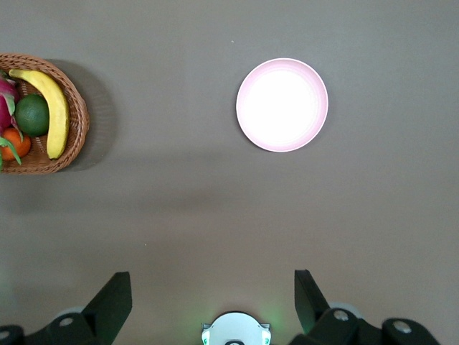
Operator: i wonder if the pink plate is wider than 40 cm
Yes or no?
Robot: no
